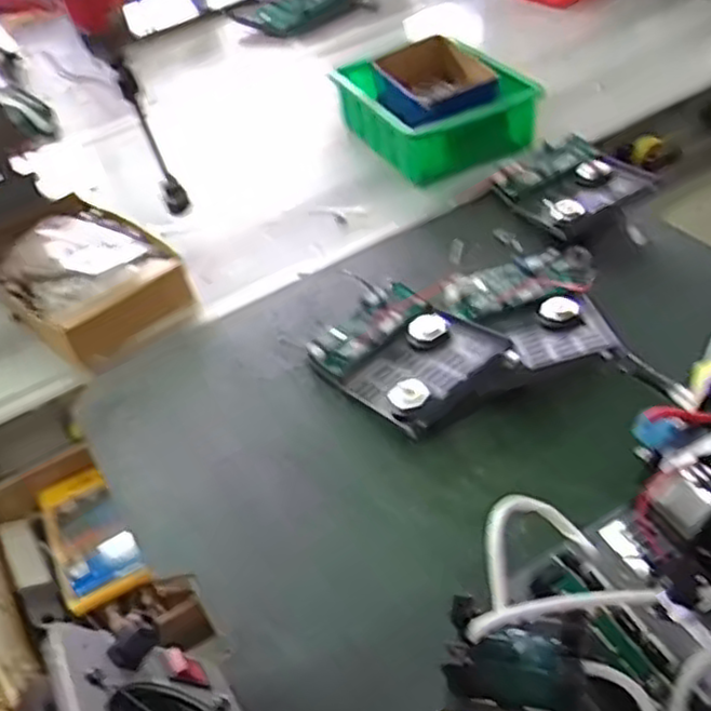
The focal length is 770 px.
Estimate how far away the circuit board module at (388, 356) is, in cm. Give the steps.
Opposite edges: (361, 295), (495, 383)
True size ≈ 13.5 cm
Apparent size = √((495 − 361)² + (383 − 295)²) = 160 px
Depth = focal length × true size / apparent size = 770 × 13.5 / 160 = 65.0 cm
